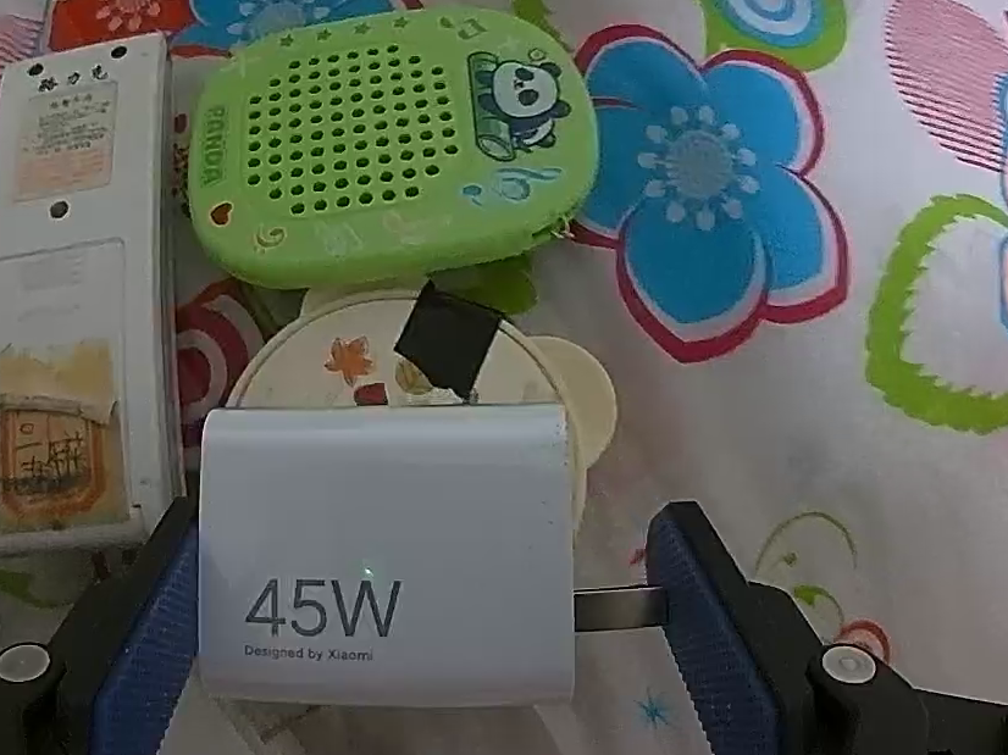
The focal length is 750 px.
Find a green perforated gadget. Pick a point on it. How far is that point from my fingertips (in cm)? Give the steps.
Where the fingertips would meet: at (443, 527), depth ≈ 12.9 cm
Green perforated gadget: at (413, 143), depth ≈ 15.9 cm
Ahead = object depth - fingertip depth = 15.9 - 12.9 = 3.0 cm
Right of the fingertips ≈ -0.6 cm
Down from the fingertips ≈ -7.5 cm
Straight-line distance = √(ahead² + right² + down²) = √(3.0² + (-0.6)² + (-7.5)²) = 8.1 cm
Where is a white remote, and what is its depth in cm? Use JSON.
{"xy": [66, 351], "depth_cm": 13.4}
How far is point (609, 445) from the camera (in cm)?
15.2
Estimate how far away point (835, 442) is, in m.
0.149
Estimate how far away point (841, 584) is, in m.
0.140
